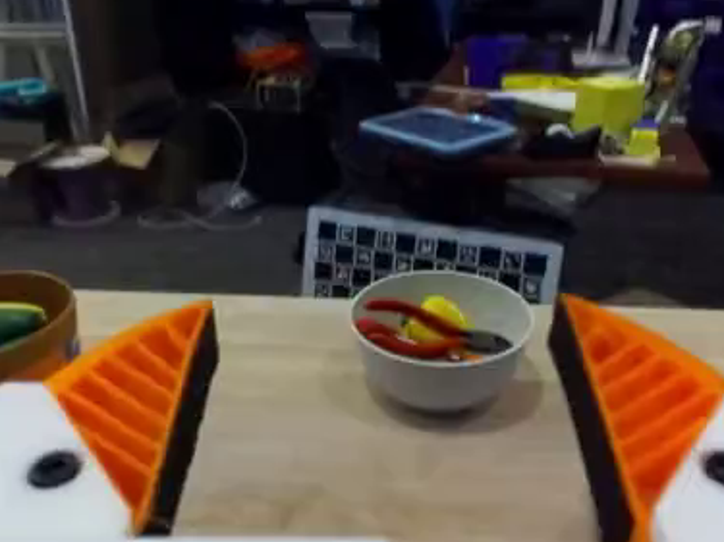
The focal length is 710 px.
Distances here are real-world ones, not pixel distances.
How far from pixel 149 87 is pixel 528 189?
6.593ft

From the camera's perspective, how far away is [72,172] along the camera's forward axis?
3.185m

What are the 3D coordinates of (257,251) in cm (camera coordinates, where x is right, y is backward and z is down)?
(-43.9, -298.9, -8.1)

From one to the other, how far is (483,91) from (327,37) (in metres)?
2.291

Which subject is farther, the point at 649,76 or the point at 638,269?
the point at 638,269

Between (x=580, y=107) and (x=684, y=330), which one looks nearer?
(x=684, y=330)

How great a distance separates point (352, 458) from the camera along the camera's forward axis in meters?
0.524

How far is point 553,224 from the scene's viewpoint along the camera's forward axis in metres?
3.046

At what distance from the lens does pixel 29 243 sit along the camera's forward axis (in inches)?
120.91

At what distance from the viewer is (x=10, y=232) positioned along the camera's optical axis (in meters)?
3.198

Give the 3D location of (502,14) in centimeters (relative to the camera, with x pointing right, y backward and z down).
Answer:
(74.3, -371.2, -135.4)

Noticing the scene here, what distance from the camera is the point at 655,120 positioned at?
1591 millimetres

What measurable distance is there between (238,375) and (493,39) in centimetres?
180.7

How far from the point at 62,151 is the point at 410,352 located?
322.5 cm

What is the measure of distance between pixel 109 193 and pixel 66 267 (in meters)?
0.581

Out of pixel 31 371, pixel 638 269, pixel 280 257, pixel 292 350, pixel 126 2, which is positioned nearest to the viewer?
pixel 31 371

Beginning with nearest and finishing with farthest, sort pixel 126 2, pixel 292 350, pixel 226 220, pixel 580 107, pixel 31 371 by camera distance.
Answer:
pixel 31 371 → pixel 292 350 → pixel 580 107 → pixel 226 220 → pixel 126 2

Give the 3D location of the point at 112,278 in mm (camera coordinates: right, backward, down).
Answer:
(-977, -2792, 31)

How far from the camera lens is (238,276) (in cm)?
279.6

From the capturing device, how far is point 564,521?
469mm

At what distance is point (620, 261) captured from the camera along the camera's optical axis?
279.4cm

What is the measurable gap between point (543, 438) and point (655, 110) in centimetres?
130.9

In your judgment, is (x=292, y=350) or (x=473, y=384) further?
(x=292, y=350)
